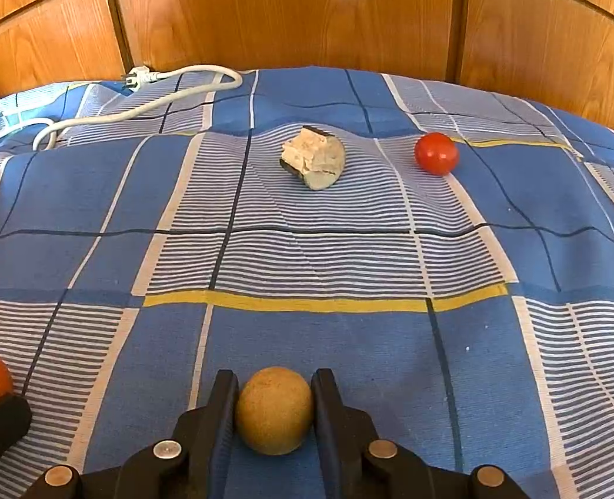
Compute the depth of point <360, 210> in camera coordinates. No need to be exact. 0.19 m from the camera.
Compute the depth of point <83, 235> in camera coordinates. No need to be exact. 0.18 m from the camera.
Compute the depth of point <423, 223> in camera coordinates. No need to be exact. 0.18 m from the camera.
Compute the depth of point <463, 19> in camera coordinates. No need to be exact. 0.33 m from the camera.
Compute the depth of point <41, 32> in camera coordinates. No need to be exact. 0.30 m from the camera.
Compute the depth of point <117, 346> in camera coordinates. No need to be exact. 0.13 m from the camera.
